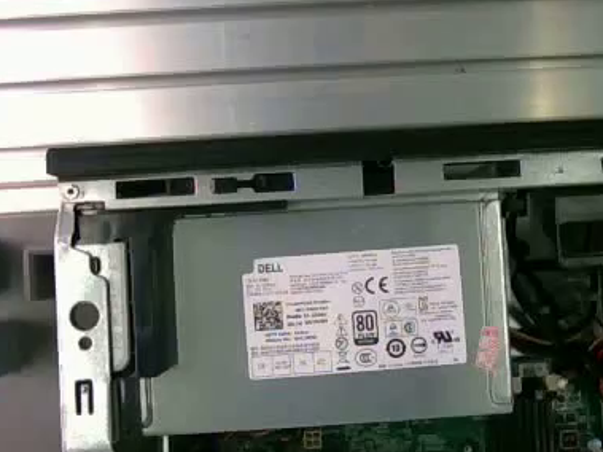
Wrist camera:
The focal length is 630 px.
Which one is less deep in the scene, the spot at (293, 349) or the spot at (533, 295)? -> the spot at (293, 349)
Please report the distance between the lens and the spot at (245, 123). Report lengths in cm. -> 38.6 cm
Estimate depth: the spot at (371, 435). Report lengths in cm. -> 35.8 cm
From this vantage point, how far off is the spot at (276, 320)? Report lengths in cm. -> 22.2 cm
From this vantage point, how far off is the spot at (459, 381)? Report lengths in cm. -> 21.9 cm
